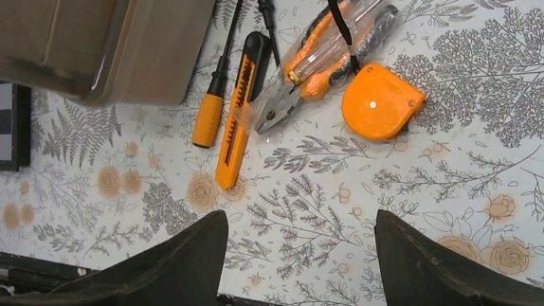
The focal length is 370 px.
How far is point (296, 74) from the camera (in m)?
0.327
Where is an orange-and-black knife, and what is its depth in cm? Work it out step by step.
Position in the image: (258, 45)
Opposite edges: (222, 188), (261, 34)
Size in pixels = √((261 − 222)² + (188 − 34)²) = 159 px
Real size ≈ 15.8 cm
Distance = focal length × real size / size in pixels = 370 × 15.8 / 159 = 36.8 cm
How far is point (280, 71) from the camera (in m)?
0.344
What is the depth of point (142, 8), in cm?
30.7
